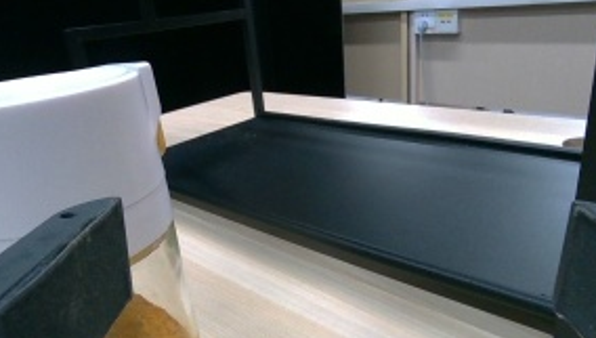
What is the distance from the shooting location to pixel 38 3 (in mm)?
1243

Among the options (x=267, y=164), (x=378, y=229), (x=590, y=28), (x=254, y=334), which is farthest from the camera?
(x=590, y=28)

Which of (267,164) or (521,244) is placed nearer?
(521,244)

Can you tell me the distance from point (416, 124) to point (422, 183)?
20.7cm

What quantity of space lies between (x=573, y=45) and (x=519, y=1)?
225 mm

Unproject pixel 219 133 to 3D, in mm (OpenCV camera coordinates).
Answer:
(-91, -41, 532)

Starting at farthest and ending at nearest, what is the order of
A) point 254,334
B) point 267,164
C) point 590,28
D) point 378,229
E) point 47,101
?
1. point 590,28
2. point 267,164
3. point 378,229
4. point 254,334
5. point 47,101

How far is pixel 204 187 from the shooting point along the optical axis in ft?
1.24

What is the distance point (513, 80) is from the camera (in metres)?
1.61

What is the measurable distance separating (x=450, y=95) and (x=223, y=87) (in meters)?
0.87

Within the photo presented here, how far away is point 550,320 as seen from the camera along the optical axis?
0.653 feet

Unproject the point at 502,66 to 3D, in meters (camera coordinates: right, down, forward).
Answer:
(0.722, -0.362, 1.618)

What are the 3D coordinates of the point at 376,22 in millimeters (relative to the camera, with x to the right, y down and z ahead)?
(313, -585, 1838)

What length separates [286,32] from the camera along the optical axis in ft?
4.76

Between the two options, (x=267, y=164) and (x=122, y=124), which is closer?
(x=122, y=124)

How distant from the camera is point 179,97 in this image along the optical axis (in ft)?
5.19

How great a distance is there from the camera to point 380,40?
185.2cm

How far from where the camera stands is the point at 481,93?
5.574ft

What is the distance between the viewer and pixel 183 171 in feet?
1.38

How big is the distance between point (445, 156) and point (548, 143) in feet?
0.37

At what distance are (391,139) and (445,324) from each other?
25.6 centimetres

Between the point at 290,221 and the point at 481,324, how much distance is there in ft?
0.44

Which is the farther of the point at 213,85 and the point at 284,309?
the point at 213,85
